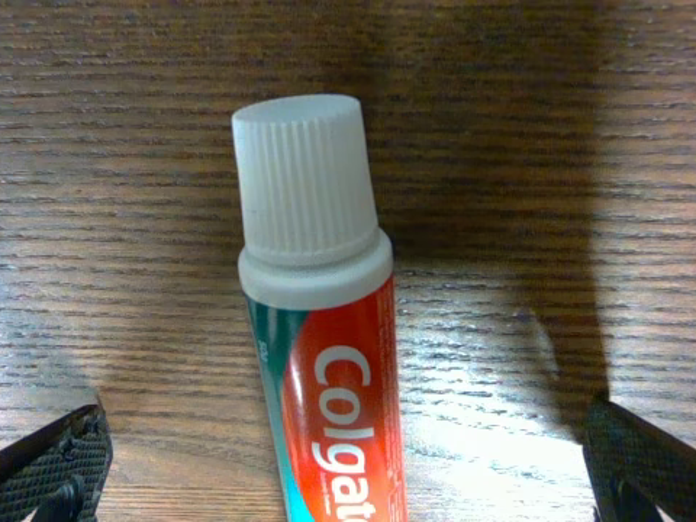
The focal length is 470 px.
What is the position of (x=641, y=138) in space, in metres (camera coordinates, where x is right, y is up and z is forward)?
(0.045, 0.019, 0.074)

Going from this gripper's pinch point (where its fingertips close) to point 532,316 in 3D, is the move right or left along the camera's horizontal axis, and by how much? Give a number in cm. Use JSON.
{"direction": "right", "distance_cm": 3.7}

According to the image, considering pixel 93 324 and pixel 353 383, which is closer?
pixel 353 383

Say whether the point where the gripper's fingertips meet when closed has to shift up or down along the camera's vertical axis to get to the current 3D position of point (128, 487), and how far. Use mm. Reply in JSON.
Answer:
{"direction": "down", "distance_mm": 18}

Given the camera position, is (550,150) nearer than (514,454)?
Yes

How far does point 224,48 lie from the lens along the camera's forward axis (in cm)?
6.7

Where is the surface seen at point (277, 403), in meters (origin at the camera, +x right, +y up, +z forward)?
(-0.011, -0.022, 0.071)

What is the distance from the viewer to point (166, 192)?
76 millimetres

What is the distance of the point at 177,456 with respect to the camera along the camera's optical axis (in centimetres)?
10.3

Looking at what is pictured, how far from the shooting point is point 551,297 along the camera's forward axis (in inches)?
3.39

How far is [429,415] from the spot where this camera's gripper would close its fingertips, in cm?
2.0

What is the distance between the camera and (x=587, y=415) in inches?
3.61

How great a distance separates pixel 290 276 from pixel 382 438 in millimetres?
32

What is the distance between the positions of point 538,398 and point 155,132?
3.43 inches

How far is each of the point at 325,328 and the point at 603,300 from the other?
0.055 meters

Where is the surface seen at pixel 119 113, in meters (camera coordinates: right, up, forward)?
(-0.035, 0.022, 0.070)

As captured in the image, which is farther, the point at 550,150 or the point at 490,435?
the point at 490,435

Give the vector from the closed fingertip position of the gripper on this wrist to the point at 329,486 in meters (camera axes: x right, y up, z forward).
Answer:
(0.000, -0.002, -0.018)

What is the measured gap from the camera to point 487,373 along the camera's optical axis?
9.3 centimetres

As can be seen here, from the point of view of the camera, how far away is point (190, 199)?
0.251ft

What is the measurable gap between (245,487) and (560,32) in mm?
108

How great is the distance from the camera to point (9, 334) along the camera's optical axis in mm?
88

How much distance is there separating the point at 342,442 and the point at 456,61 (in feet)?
0.194

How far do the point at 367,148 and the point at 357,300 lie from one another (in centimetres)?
2.6

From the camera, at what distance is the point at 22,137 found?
0.235 ft
